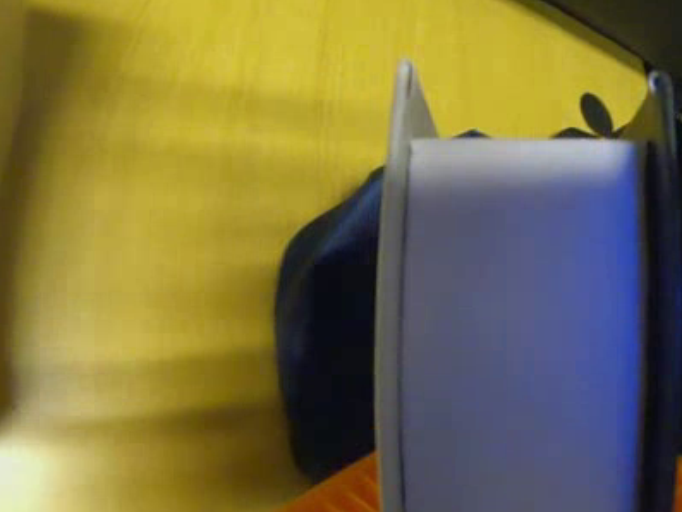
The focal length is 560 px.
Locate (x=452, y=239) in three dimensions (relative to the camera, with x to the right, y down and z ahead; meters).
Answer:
(0.014, -0.002, 0.067)

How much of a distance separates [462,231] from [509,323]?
0.047 feet

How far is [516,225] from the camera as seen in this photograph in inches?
2.56

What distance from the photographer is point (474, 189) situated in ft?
0.221

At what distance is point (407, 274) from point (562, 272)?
19mm

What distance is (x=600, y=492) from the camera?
2.30 inches

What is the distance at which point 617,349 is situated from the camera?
59 millimetres

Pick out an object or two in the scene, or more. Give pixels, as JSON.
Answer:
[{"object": "yellow table", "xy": [189, 76]}]

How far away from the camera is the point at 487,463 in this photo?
6.3cm

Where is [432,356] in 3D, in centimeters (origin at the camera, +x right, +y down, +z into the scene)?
(1.1, 1.4, 6.7)

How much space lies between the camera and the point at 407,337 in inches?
2.68

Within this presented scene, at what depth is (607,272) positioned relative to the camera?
0.061 metres

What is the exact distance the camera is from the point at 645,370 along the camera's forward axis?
0.190ft
